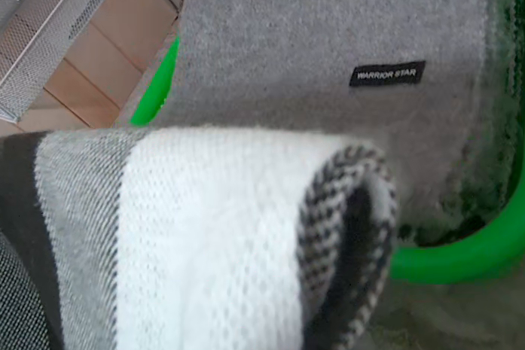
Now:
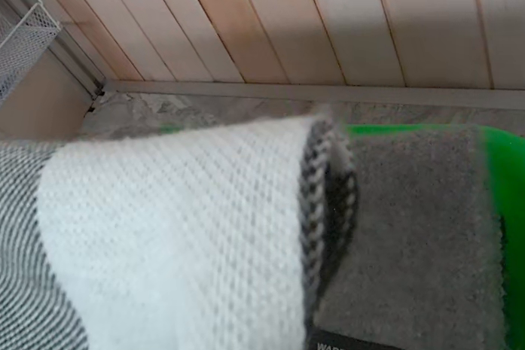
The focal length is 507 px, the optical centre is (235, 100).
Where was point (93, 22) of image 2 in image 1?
out of view
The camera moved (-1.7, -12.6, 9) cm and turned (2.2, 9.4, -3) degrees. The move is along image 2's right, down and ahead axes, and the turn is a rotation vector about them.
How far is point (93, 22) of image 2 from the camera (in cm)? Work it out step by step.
In image 1: out of view, so can't triangulate
Depth by eye ≈ 71.2 cm
